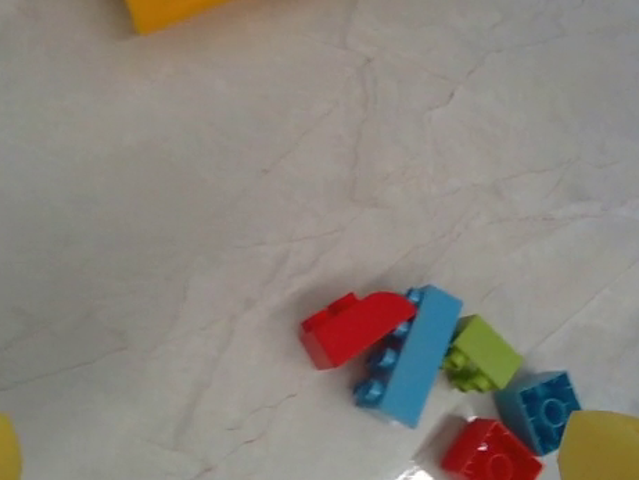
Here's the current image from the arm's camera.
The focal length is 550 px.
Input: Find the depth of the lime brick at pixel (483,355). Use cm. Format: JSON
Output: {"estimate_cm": 25.8}
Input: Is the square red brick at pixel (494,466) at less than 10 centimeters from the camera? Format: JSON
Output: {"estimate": false}
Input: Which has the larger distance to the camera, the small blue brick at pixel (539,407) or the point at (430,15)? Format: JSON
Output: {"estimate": "point at (430,15)"}
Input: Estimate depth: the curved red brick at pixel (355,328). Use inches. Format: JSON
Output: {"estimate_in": 9.6}
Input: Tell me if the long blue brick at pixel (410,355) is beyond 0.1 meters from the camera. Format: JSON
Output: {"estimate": true}
